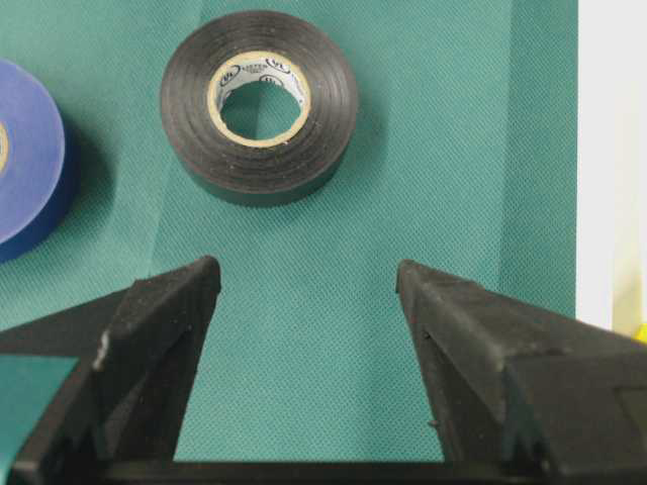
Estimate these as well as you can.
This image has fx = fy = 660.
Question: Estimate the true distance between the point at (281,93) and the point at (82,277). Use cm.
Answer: 10.1 cm

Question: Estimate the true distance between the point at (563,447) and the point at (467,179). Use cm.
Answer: 18.1 cm

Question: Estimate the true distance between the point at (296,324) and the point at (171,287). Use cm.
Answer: 11.3 cm

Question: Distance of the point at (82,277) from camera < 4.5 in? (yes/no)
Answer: no

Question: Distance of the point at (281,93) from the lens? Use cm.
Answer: 25.3 cm

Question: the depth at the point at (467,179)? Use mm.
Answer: 249 mm

